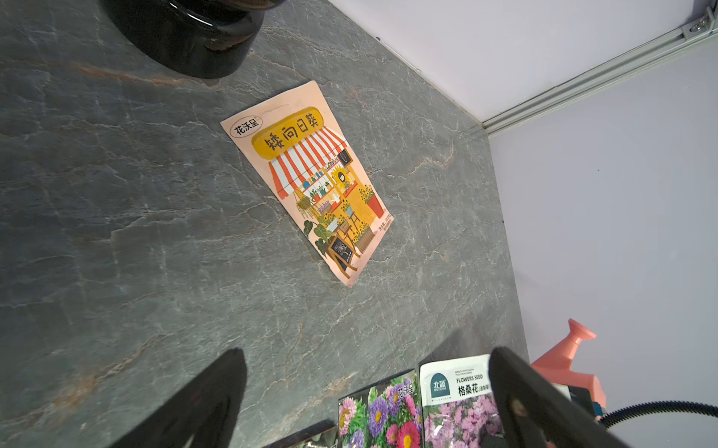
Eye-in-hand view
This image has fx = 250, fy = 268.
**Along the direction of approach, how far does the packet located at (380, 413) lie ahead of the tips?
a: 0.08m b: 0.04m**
a

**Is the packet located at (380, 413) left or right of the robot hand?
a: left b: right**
b

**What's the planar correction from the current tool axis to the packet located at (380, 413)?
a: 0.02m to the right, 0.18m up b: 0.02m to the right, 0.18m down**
b

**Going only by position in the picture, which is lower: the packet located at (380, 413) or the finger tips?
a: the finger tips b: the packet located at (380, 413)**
b

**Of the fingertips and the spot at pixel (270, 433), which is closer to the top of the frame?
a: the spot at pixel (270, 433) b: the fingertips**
b

